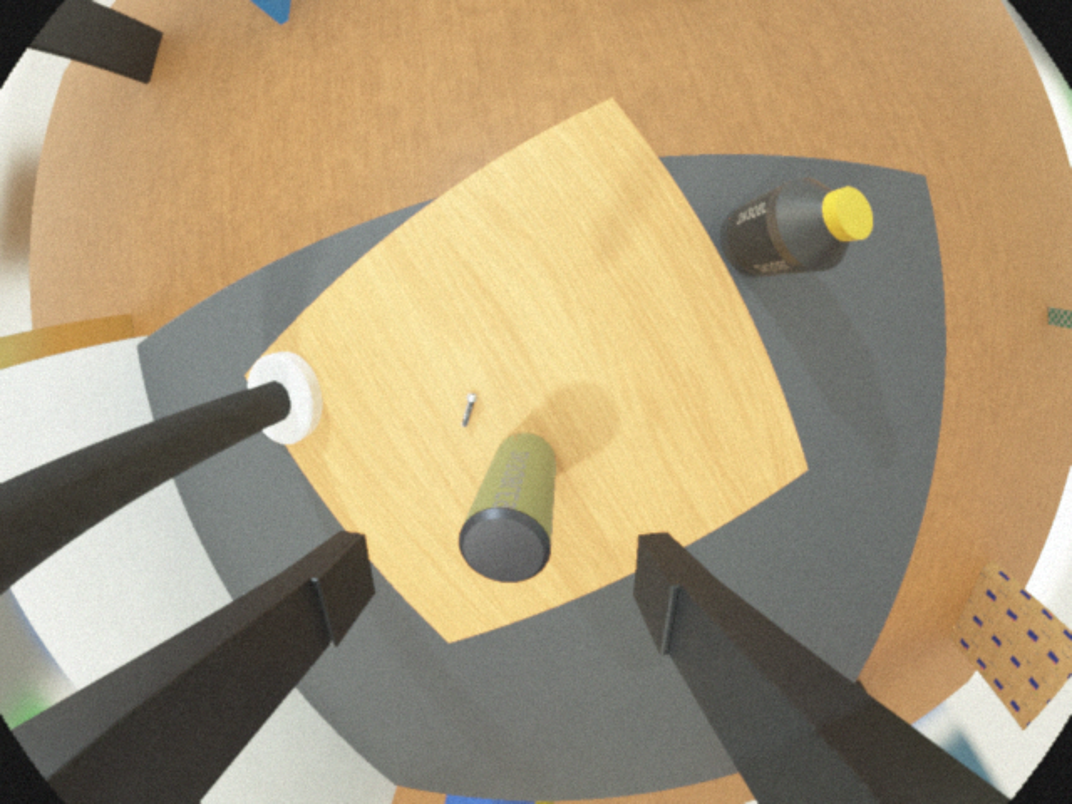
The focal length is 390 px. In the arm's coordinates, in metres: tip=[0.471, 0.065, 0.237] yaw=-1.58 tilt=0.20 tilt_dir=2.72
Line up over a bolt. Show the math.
Bolt: at (471, 401)
Spot straight below the gripper: (543, 389)
Offset right in the picture: about -0.058 m
Offset up in the picture: about -0.007 m
Picture right, in the arm's axes = (cos(yaw), sin(yaw)) = (cos(-1.58), sin(-1.58)) = (-0.009, -1.000)
Picture up, in the arm's axes = (-sin(yaw), cos(yaw)) = (1.000, -0.009)
Move = offset right * picture right + offset up * picture up = -0.058 * (-0.009, -1.000) + (-0.007) * (1.000, -0.009) = (-0.006, 0.058) m
Target = tip + move = (0.471, 0.065) + (-0.006, 0.058) = (0.465, 0.123) m
Length of the move = sqrt((-0.006)^2 + 0.058^2) = 0.058 m
Lined up before moving (within 0.02 m)? 0.058 >= 0.02, so no
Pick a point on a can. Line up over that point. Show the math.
Can: at (513, 513)
Spot straight below the gripper: (543, 389)
Offset right in the picture: about -0.010 m
Offset up in the picture: about -0.037 m
Picture right, in the arm's axes = (cos(yaw), sin(yaw)) = (cos(-1.58), sin(-1.58)) = (-0.009, -1.000)
Picture up, in the arm's axes = (-sin(yaw), cos(yaw)) = (1.000, -0.009)
Move = offset right * picture right + offset up * picture up = -0.010 * (-0.009, -1.000) + (-0.037) * (1.000, -0.009) = (-0.037, 0.010) m
Target = tip + move = (0.471, 0.065) + (-0.037, 0.010) = (0.434, 0.075) m
Length of the move = sqrt((-0.037)^2 + 0.010^2) = 0.038 m
Lined up before moving (within 0.02 m)? 0.038 >= 0.02, so no
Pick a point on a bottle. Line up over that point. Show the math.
Bottle: at (794, 228)
Spot straight below the gripper: (543, 389)
Offset right in the picture: about 0.156 m
Offset up in the picture: about 0.120 m
Picture right, in the arm's axes = (cos(yaw), sin(yaw)) = (cos(-1.58), sin(-1.58)) = (-0.009, -1.000)
Picture up, in the arm's axes = (-sin(yaw), cos(yaw)) = (1.000, -0.009)
Move = offset right * picture right + offset up * picture up = 0.156 * (-0.009, -1.000) + 0.120 * (1.000, -0.009) = (0.119, -0.157) m
Target = tip + move = (0.471, 0.065) + (0.119, -0.157) = (0.590, -0.092) m
Length of the move = sqrt(0.119^2 + (-0.157)^2) = 0.197 m
Lined up before moving (within 0.02 m)? 0.197 >= 0.02, so no
